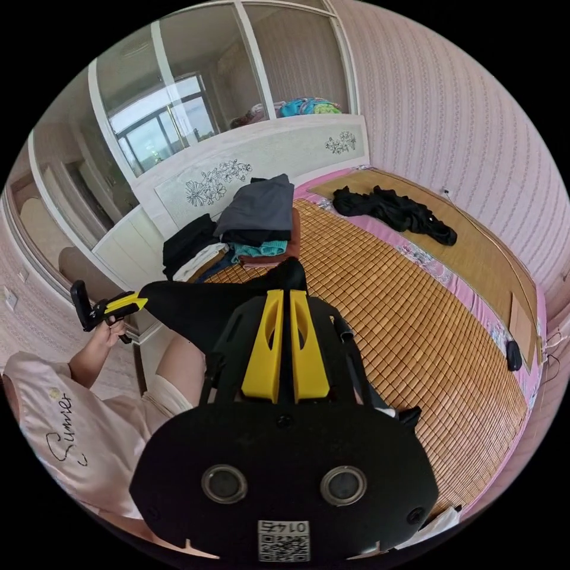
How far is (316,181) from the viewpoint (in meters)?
1.075

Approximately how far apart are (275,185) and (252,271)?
14.25 inches

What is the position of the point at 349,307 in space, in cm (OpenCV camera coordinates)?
(22.4, 5.6, 54.6)

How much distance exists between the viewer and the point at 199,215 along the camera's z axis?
826 mm

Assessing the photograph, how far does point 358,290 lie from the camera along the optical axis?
0.572 metres

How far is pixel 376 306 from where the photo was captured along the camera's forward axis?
52.8 centimetres

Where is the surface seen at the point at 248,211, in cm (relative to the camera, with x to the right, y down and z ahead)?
(-13.4, -29.5, 56.5)

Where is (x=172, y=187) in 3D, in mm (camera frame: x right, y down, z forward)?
(-589, -540, 652)

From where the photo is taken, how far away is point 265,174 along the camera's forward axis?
0.886 meters

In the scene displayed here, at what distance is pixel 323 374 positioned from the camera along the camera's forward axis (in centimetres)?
6.4

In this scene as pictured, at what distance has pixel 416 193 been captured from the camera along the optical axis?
89.0 centimetres

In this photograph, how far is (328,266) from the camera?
2.153ft

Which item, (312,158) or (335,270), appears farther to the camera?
(312,158)

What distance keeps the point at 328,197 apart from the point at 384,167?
2.885 feet

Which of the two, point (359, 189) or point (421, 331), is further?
point (359, 189)

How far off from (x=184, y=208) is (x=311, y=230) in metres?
0.704

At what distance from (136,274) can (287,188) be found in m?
1.180

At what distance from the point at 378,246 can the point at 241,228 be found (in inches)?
23.32

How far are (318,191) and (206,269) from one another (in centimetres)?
88.3

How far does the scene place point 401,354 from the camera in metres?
0.425

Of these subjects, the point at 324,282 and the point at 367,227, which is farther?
the point at 367,227

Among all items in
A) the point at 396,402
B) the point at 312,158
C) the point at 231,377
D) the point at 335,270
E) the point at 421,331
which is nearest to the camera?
the point at 231,377

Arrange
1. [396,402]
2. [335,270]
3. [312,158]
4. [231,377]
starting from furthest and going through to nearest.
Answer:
[312,158] → [335,270] → [396,402] → [231,377]
